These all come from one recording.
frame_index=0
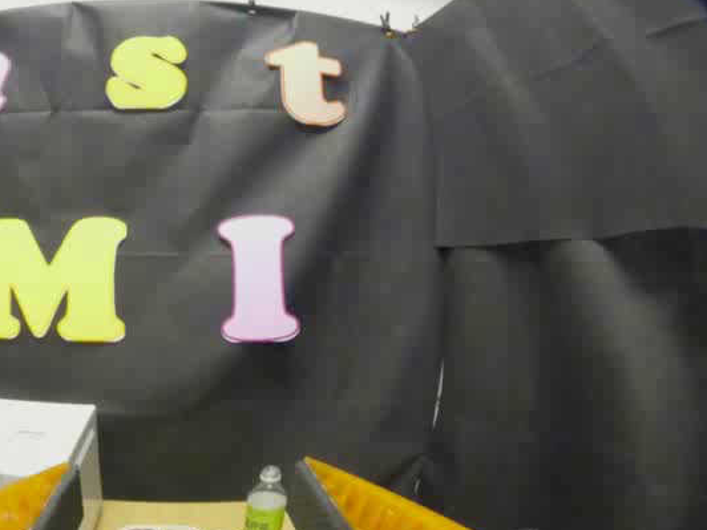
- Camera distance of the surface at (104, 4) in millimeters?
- 819 mm
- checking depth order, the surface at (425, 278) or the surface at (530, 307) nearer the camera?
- the surface at (530, 307)
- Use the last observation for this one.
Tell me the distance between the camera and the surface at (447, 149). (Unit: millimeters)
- 1036 mm
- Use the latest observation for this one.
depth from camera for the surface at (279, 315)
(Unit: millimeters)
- 920 mm
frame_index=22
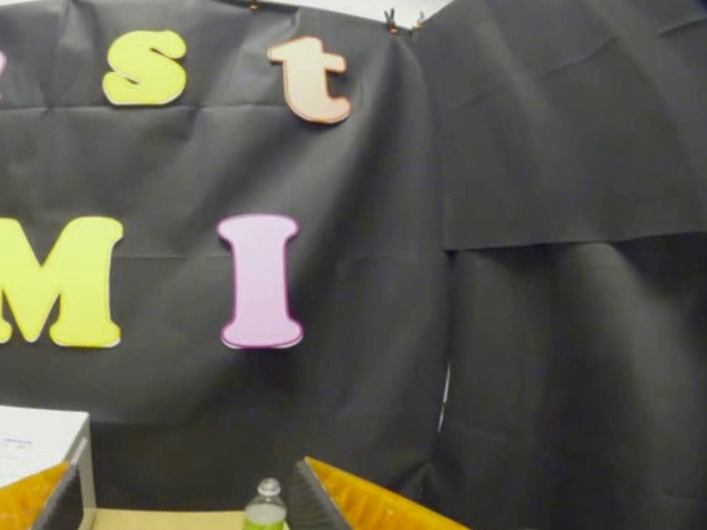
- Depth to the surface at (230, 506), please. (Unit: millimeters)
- 804 mm
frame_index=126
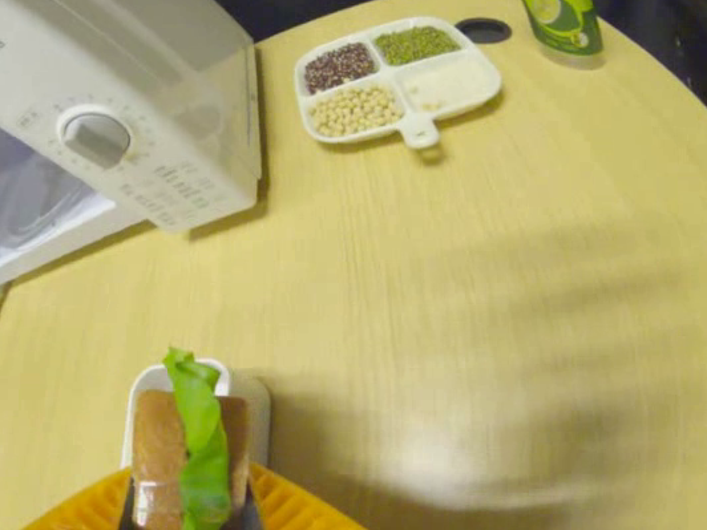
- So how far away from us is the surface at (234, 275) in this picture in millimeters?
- 285 mm
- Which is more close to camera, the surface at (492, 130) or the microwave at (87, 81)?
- the microwave at (87, 81)
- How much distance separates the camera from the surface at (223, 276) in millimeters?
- 288 mm
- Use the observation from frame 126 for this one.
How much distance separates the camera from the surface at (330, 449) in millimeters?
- 199 mm
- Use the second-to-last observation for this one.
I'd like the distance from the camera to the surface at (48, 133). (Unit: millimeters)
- 725 mm
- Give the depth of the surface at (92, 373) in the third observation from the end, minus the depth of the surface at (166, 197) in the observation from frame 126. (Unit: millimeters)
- 480 mm
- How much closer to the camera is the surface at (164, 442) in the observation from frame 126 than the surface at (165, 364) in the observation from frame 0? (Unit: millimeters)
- 713 mm
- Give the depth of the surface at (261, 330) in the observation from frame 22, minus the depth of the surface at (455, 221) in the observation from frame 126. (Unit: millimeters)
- 623 mm
